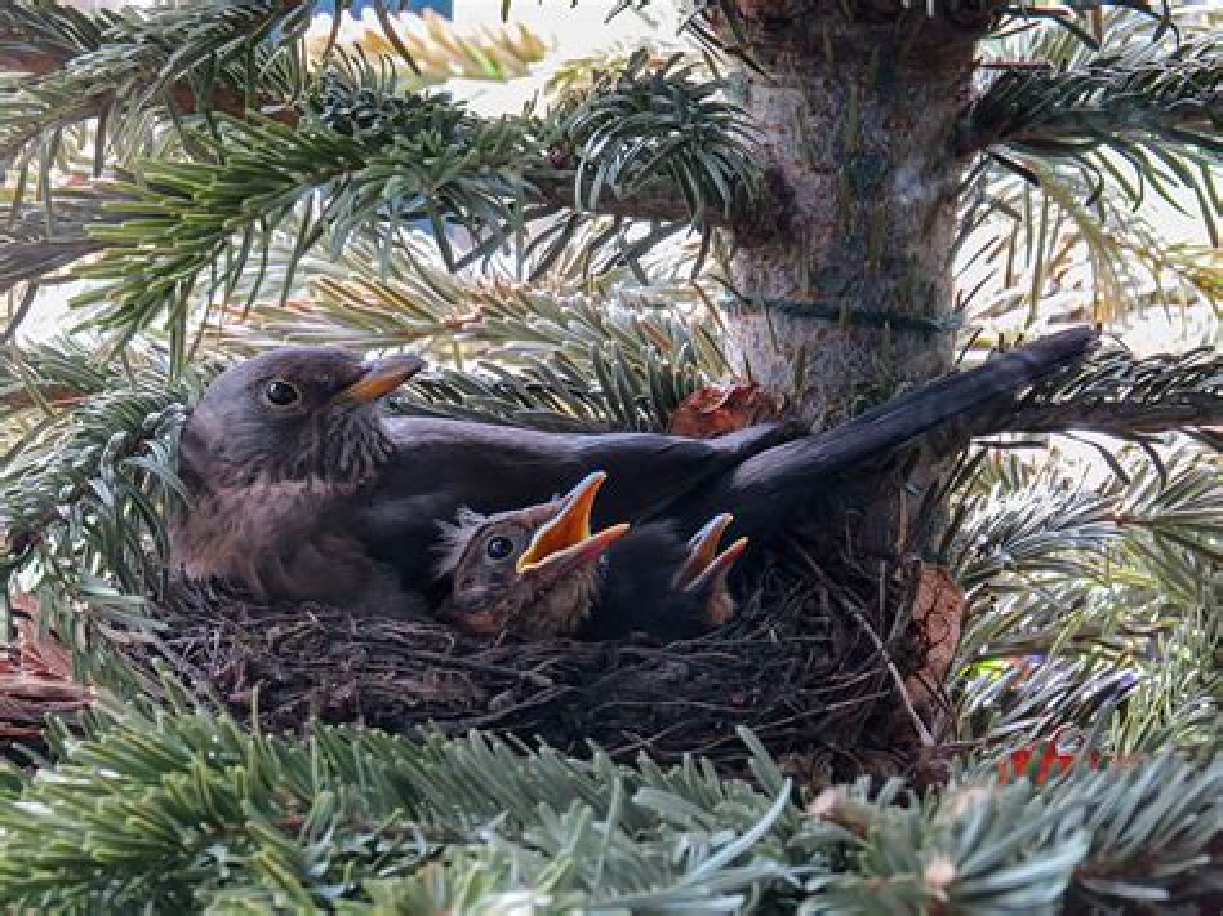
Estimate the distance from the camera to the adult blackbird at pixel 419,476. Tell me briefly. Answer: Around 590 millimetres.
